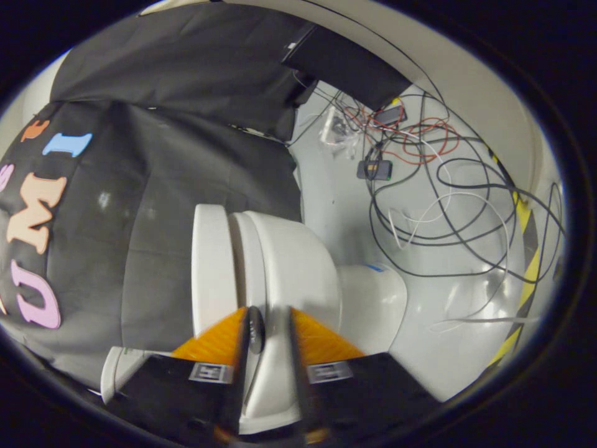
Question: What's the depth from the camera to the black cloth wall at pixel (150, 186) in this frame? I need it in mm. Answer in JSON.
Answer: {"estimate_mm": 598}

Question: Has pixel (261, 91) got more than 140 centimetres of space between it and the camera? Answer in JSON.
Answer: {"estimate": false}

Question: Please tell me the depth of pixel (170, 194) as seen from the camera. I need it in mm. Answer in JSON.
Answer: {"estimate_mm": 636}

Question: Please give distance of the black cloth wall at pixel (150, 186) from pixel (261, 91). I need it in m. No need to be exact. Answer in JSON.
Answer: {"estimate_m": 0.69}

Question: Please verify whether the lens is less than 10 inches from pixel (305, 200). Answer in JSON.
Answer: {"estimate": false}

